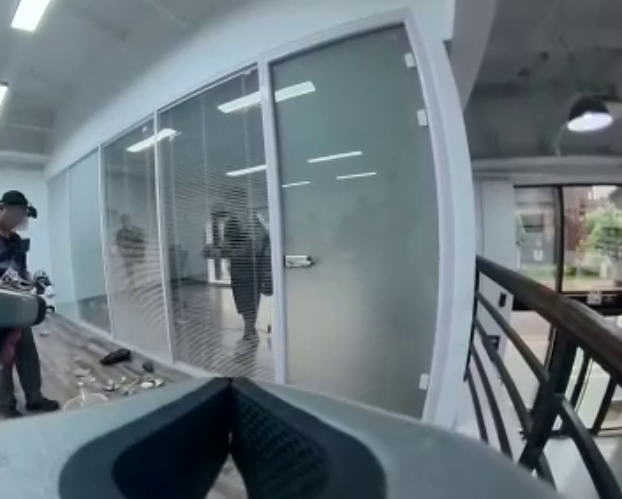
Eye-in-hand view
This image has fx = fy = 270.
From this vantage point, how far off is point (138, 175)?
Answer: 2.05 m
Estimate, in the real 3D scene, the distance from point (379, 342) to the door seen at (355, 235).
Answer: 0.62 m
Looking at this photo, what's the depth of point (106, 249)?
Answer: 2.32 m
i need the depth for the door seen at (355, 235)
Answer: 1.51 m
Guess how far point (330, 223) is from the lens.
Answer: 1.55 m
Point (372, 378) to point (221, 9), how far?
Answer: 2.83 m
